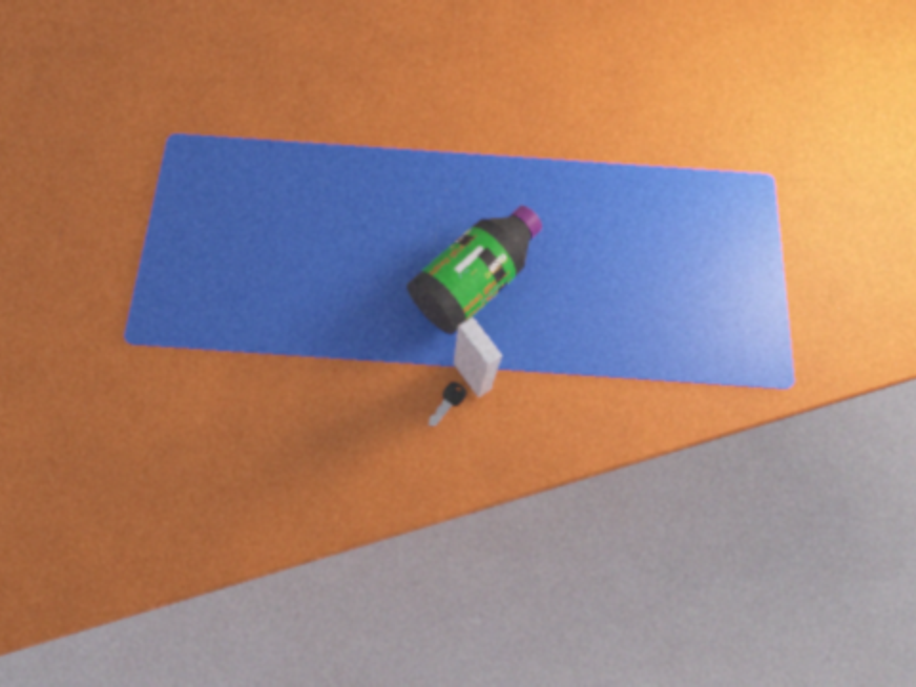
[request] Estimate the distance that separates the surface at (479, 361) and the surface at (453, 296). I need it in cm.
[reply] about 7.2 centimeters
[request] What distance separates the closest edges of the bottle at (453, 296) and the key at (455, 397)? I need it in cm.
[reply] about 4.1 centimeters
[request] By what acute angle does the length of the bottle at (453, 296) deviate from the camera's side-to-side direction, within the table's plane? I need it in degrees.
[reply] about 45°
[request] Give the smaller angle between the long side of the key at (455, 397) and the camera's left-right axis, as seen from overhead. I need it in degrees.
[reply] about 53°
